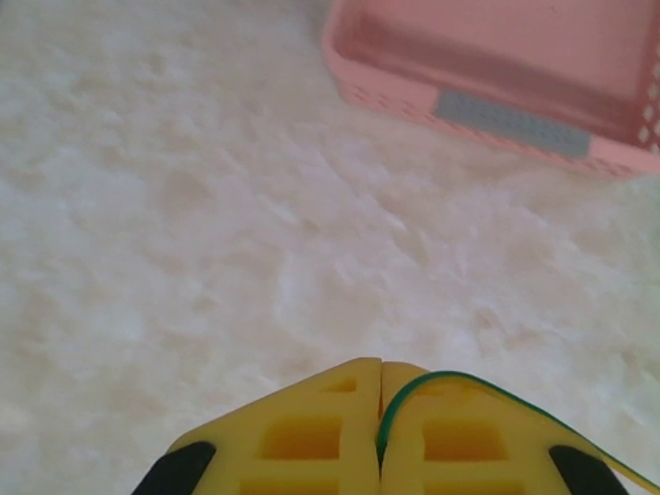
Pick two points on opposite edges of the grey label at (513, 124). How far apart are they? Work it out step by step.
Real span ≈ 7.9 cm
Endpoints: (438, 102), (588, 147)
Span in pixels = √((588 - 438)² + (147 - 102)²) = 157 px
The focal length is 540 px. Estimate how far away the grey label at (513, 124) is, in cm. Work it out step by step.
Distance from the camera = focal length × real span / span in pixels = 540 × 7.9 / 157 = 27.2 cm
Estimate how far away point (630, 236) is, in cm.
34.8
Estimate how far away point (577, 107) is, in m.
0.356
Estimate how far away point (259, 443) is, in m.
0.067
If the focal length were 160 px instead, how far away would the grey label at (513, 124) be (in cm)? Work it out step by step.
Distance from the camera = focal length × real span / span in pixels = 160 × 7.9 / 157 = 8.1 cm
